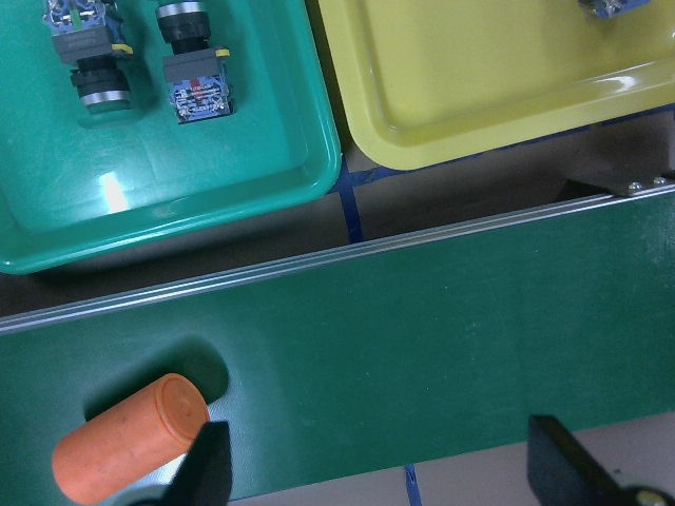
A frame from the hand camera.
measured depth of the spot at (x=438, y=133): 0.311 meters
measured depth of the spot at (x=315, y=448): 0.316 meters
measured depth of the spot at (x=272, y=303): 0.290 meters
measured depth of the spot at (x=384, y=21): 0.305 meters
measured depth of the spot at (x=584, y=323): 0.296 meters
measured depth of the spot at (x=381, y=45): 0.309 meters
